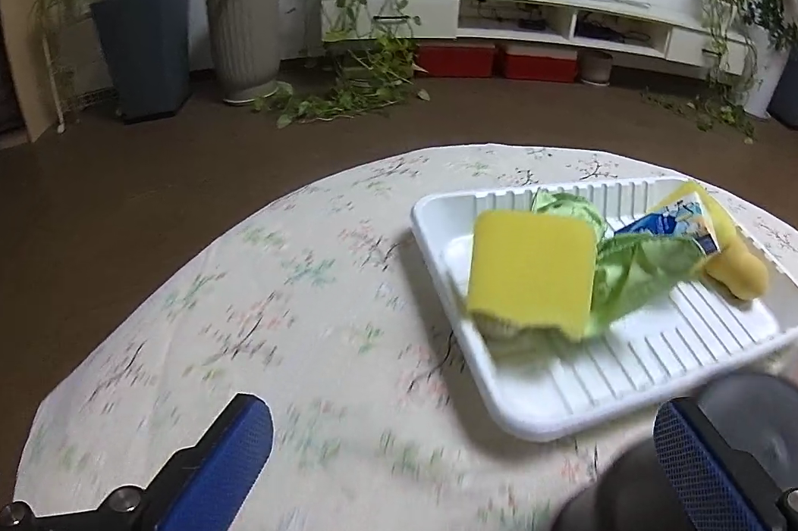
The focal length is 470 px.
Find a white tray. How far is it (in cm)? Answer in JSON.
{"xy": [546, 387], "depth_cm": 25.3}
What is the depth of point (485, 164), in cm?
42.9
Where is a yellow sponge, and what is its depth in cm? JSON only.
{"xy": [533, 264], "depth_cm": 23.8}
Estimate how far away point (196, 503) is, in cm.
6.9
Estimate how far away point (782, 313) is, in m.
0.304
